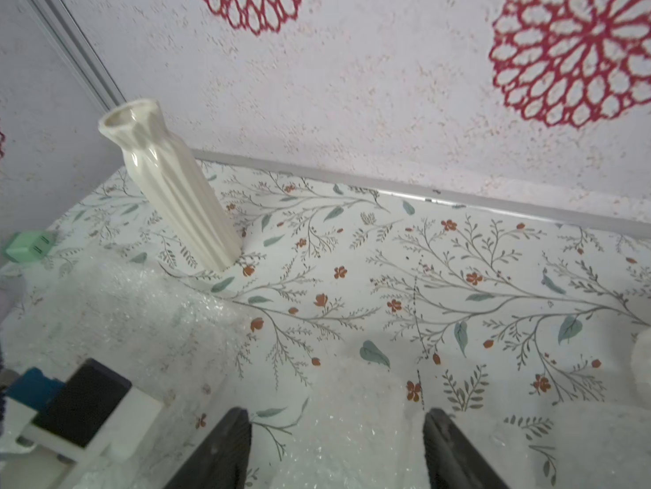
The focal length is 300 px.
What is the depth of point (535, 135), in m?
0.349
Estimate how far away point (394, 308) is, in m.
0.314
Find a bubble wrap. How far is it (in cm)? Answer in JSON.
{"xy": [646, 470], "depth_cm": 17.1}
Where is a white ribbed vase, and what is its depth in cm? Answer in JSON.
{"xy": [164, 168], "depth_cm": 27.3}
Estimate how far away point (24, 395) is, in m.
0.144
